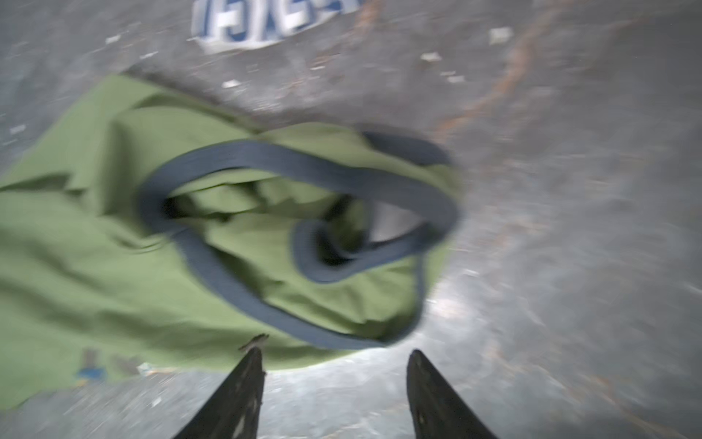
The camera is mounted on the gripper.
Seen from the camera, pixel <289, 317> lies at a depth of 19.2 cm.
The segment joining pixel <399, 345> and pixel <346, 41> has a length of 22.8 cm.
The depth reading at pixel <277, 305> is 19.4 cm.
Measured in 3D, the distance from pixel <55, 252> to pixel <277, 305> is 19.9 cm.
